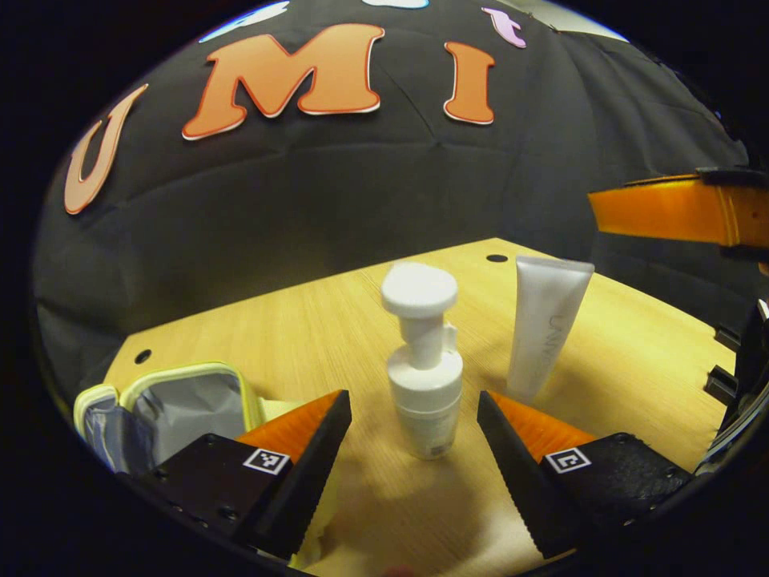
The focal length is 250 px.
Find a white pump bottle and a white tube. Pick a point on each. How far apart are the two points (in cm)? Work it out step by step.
White pump bottle: pixel (429, 433), depth ≈ 14.5 cm
White tube: pixel (553, 279), depth ≈ 15.6 cm
Difference across the image ≈ 14.6 cm
Depth difference = 15.6 − 14.5 = 1.1 cm
Straight-line distance = √(difference across the image² + depth difference²) = √(14.6² + 1.1²) = 14.6 cm
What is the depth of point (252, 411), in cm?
17.0
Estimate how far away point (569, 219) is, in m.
0.710
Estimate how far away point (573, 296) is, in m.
0.155
